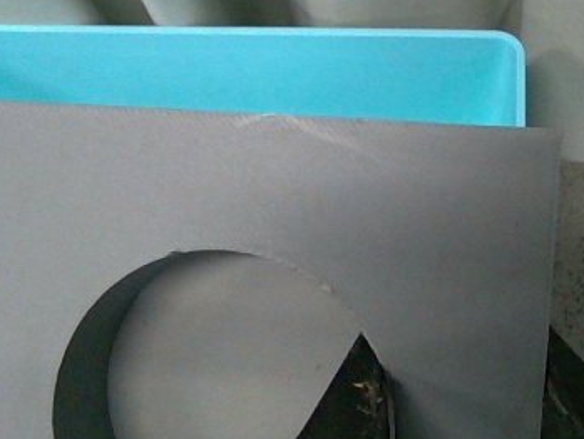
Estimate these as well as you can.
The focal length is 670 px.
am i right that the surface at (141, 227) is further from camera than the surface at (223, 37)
no
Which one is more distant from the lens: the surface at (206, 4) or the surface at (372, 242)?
The surface at (206, 4), I'd say.
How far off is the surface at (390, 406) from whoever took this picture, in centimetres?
It's 9 centimeters away.
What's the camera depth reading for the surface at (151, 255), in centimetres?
Maybe 9 centimeters.
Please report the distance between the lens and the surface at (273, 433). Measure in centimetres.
Roughly 10 centimeters from the viewpoint.
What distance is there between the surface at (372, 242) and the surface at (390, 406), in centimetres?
About 2 centimeters.
